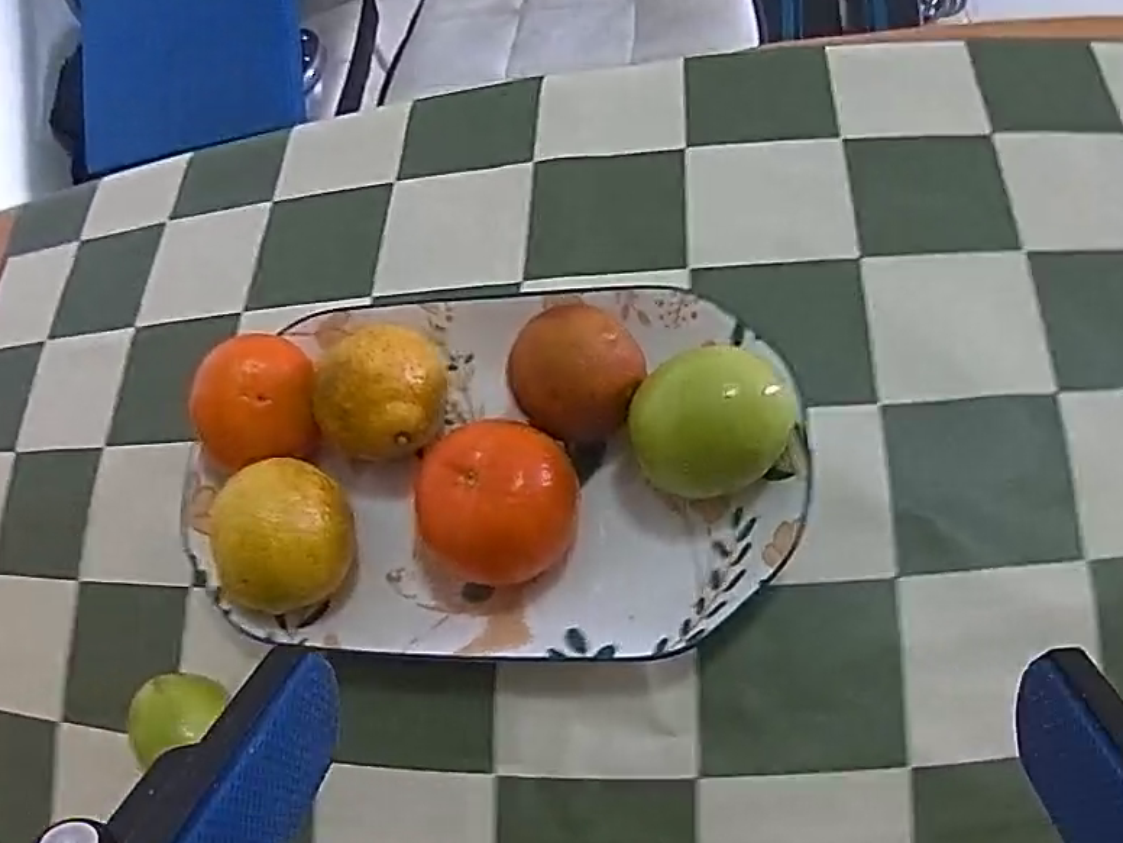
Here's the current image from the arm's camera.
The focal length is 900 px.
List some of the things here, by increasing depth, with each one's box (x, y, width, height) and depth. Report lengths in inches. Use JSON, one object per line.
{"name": "green apple", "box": [127, 672, 100, 100], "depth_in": 11.7}
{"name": "yellow lemon", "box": [208, 458, 147, 156], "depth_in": 12.1}
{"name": "orange fruit", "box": [414, 420, 165, 165], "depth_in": 12.2}
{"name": "green apple", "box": [628, 346, 171, 154], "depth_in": 12.5}
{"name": "brown round fruit", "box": [507, 301, 140, 142], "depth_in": 12.9}
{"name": "yellow lemon", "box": [313, 324, 136, 137], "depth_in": 13.2}
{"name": "oval floral plate", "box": [182, 287, 628, 373], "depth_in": 13.4}
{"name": "orange fruit", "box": [188, 333, 130, 139], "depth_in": 13.4}

